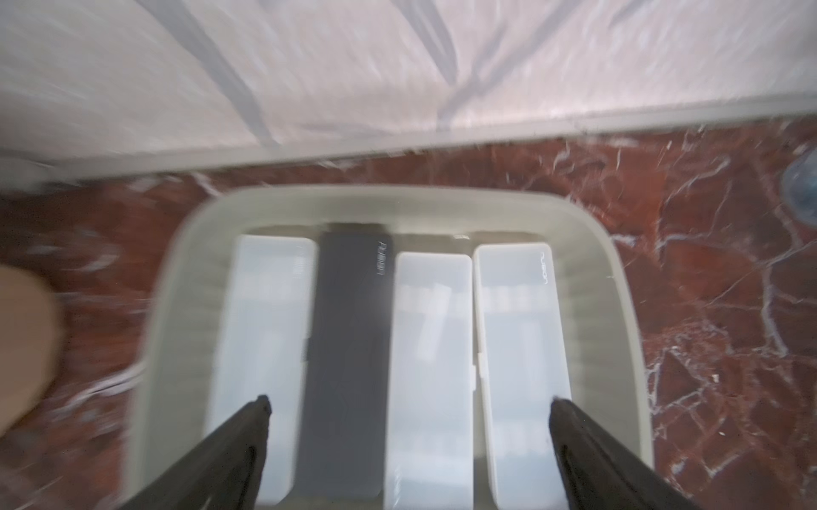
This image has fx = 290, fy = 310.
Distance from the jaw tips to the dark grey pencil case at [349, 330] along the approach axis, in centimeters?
The forward distance from the fingertips along the gripper's pointing direction to the dark grey pencil case at [349, 330] is 12.7 centimetres.
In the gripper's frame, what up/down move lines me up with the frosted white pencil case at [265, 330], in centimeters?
The up/down move of the end effector in its own frame that lines it up with the frosted white pencil case at [265, 330] is 7.6 centimetres down.
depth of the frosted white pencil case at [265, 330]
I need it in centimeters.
The distance from the camera to the frosted white pencil case at [265, 330] is 24.1 centimetres.
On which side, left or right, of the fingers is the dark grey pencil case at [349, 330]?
Relative to my fingers, the dark grey pencil case at [349, 330] is on my left.
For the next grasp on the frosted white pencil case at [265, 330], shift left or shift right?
Aligning the TCP with the frosted white pencil case at [265, 330] requires a shift to the left.
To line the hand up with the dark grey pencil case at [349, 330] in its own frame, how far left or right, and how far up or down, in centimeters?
To line the gripper up with the dark grey pencil case at [349, 330] in its own frame, it should move 4.9 centimetres left and 7.7 centimetres down.
